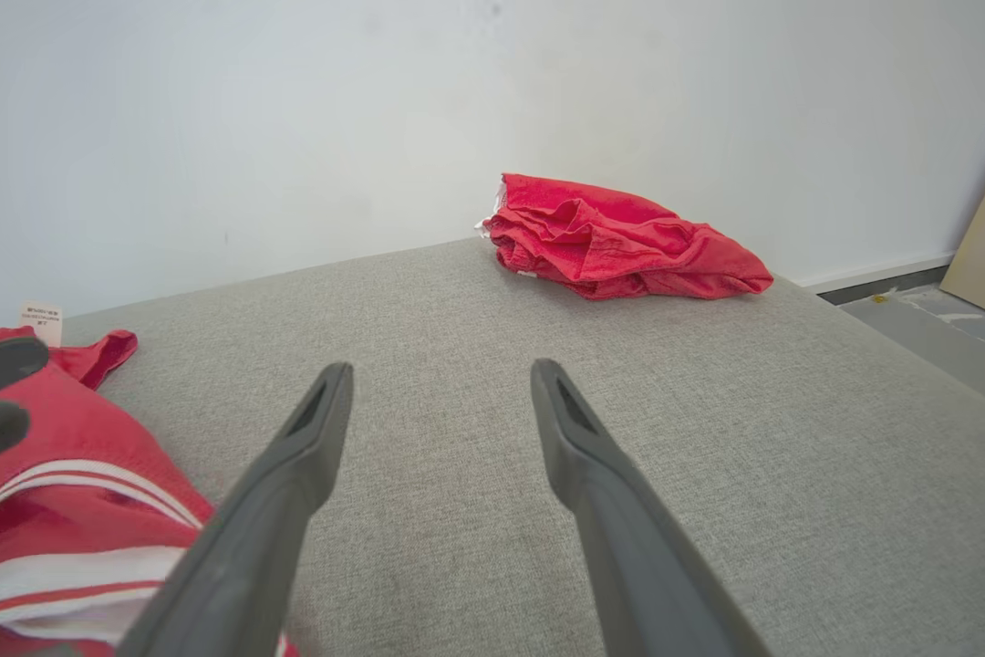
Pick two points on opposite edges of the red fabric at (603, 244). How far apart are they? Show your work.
Actual size ≈ 20.8 cm
Opposite edges: (488, 219), (772, 282)
Size in the image = √((772 - 488)² + (282 - 219)²) = 291 px
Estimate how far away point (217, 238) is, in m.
0.57
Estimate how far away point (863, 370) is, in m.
0.23
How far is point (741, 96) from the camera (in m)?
0.58
